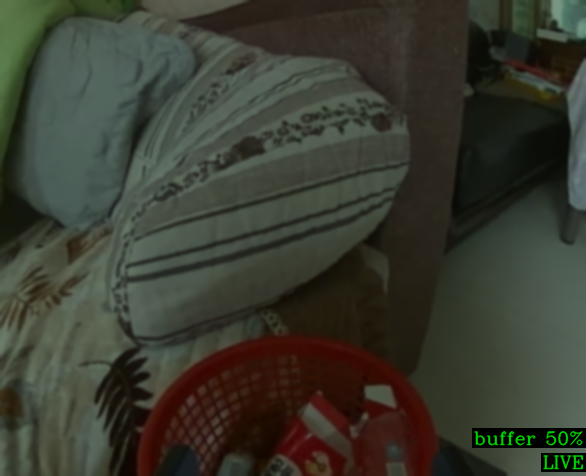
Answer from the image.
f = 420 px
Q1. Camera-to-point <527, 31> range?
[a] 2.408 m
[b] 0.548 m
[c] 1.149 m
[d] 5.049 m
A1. [a]

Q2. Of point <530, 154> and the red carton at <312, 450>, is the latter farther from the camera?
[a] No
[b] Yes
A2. [a]

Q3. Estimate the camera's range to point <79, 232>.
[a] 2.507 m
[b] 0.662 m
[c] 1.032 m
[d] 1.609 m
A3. [b]

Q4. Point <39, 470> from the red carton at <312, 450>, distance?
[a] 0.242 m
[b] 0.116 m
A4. [a]

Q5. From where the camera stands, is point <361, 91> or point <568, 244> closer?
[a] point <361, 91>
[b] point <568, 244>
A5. [a]

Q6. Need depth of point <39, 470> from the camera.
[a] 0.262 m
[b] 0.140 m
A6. [a]

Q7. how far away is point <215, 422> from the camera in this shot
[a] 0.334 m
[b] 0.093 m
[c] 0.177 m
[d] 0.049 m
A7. [a]

